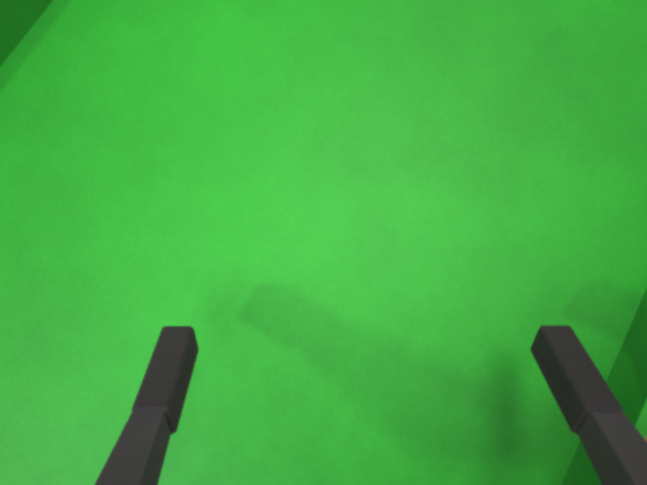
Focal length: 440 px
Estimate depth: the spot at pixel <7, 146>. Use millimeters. 112 mm
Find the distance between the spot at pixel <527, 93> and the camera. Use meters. 0.119 m
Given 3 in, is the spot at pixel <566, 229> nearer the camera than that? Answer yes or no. No
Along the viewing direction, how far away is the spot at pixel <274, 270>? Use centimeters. 10.8 cm
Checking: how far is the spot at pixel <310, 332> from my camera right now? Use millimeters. 106 mm
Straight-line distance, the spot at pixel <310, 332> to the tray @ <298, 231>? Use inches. 1.0 in
